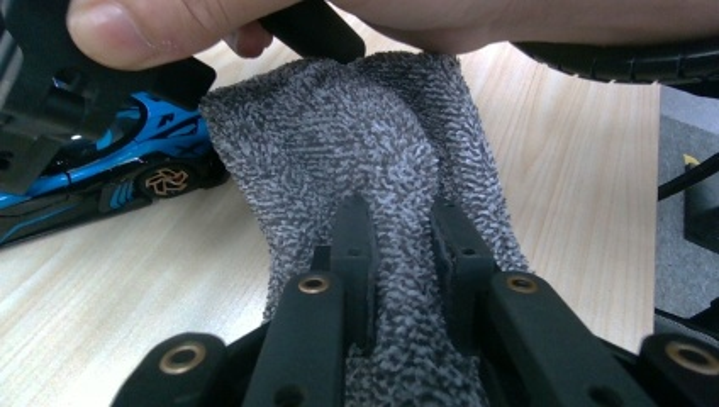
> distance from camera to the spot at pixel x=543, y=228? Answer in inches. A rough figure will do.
7 inches
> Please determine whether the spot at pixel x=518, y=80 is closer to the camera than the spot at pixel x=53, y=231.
No
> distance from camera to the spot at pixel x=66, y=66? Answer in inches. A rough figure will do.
3 inches
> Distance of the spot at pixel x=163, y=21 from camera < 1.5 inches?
No
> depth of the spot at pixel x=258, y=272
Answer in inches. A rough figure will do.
6 inches
